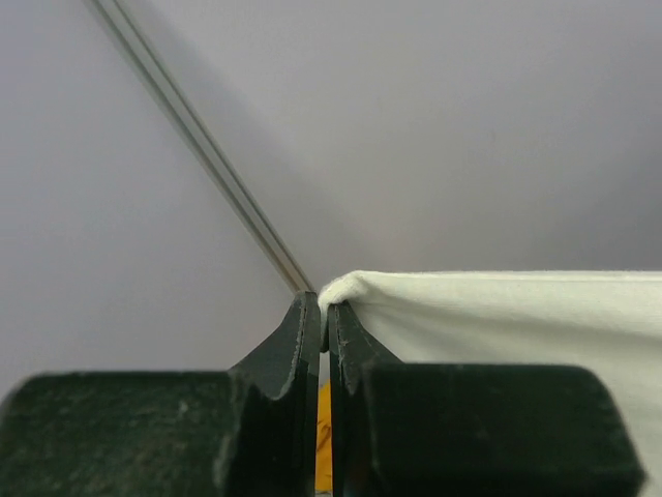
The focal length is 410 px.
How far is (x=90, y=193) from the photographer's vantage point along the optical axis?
47.6 centimetres

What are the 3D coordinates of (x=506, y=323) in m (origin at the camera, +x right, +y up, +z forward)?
(0.066, -0.027, 0.152)

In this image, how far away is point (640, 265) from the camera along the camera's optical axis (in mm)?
613

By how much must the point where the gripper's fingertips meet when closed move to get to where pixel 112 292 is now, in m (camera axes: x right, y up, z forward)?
(-0.254, -0.031, 0.324)

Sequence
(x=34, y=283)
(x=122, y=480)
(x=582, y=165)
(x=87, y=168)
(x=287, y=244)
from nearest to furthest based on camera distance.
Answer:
1. (x=122, y=480)
2. (x=34, y=283)
3. (x=87, y=168)
4. (x=582, y=165)
5. (x=287, y=244)

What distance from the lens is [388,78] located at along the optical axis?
1.647 ft

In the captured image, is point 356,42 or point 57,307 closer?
point 57,307

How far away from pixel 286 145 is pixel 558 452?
1.950ft

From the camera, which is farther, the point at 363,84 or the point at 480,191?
the point at 480,191

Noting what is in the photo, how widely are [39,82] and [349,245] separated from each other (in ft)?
1.550

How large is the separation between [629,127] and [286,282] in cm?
55.8

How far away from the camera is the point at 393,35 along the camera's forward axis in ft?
1.538

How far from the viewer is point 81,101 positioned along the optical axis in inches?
18.77

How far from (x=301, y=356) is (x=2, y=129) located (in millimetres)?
484

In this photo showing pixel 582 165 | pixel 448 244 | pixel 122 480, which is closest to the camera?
pixel 122 480

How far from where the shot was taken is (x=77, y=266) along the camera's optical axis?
0.459 m

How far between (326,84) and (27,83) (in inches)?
13.16

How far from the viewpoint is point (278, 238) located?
2.349ft

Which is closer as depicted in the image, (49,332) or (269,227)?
(49,332)

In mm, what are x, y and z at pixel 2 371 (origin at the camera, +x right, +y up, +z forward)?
(-331, -121, 404)

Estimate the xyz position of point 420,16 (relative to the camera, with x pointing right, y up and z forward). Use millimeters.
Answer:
(99, 262, 450)

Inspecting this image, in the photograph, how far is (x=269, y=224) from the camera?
2.288ft

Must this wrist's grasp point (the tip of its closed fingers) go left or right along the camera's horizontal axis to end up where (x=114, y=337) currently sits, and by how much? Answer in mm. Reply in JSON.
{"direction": "left", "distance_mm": 245}

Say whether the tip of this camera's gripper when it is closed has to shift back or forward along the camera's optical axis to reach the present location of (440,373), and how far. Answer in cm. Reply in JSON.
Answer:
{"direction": "back", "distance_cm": 11.5}

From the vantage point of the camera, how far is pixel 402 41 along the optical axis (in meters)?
0.471

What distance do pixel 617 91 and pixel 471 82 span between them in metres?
0.162

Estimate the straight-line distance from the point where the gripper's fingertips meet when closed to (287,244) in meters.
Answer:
0.590
